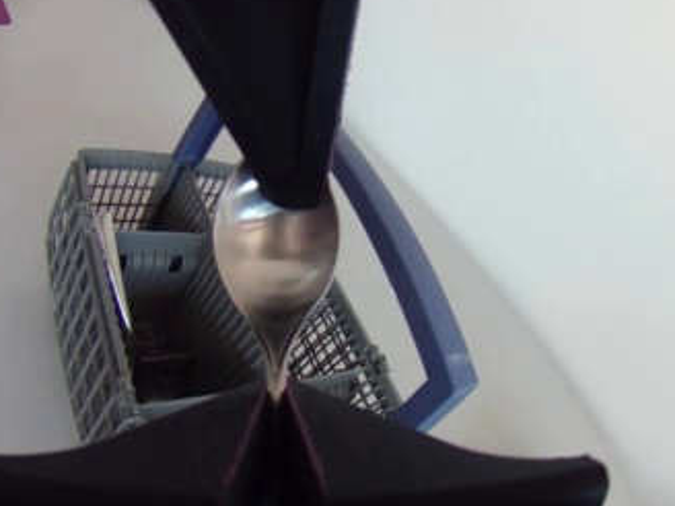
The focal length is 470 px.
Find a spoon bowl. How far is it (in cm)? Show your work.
Position in the image: (276, 260)
Opposite edges: (217, 263), (323, 296)
Span in pixels = sqrt((323 - 217)^2 + (296 - 263)^2) = 111 px
Actual span ≈ 2.5 cm
Depth = focal length * actual span / span in pixels = 470 * 2.5 / 111 = 10.6 cm
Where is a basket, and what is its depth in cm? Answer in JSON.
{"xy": [105, 270], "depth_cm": 22.6}
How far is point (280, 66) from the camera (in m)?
0.086
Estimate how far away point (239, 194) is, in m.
0.103
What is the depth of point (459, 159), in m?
0.735
